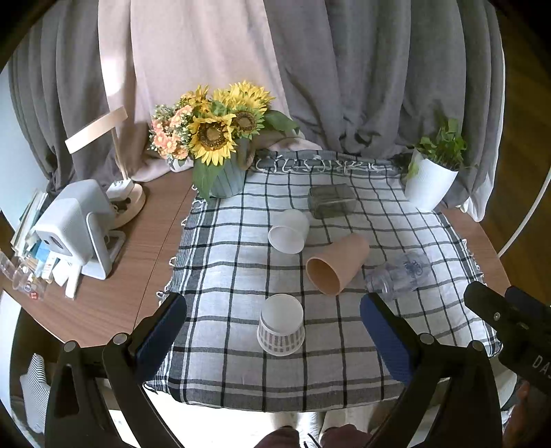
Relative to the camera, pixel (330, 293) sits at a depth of 33.9 cm.
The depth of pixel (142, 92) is 41.1 cm.
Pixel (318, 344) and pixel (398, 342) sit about 25.8 cm from each other.
